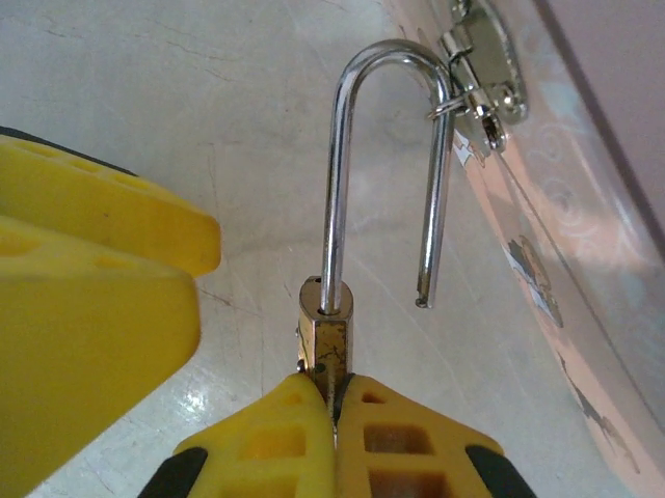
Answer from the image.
the spot at (182, 399) distance from viewpoint (millimetres) ... 154
viewer distance to the spot at (360, 298) (millimetres) ... 140
the spot at (550, 417) camera distance (millimetres) ... 129
the spot at (360, 298) to the spot at (77, 200) dist (millimetres) ... 88
the spot at (77, 200) distance from lens (millimetres) ... 101
the spot at (174, 122) camera depth (millimetres) ... 151
